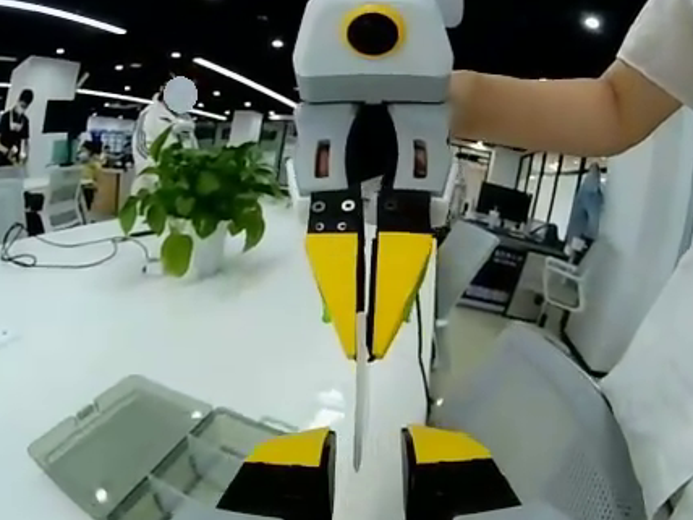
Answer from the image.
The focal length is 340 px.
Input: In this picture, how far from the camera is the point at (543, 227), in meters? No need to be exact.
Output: Approximately 2.98 m.
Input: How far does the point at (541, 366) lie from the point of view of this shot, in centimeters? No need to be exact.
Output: Approximately 26 cm.
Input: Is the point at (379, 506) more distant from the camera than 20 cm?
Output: Yes.
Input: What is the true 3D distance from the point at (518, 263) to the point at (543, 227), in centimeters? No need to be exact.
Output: Approximately 65 cm.
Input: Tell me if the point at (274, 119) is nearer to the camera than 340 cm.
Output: No.
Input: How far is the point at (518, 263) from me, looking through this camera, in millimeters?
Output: Approximately 2694 mm.
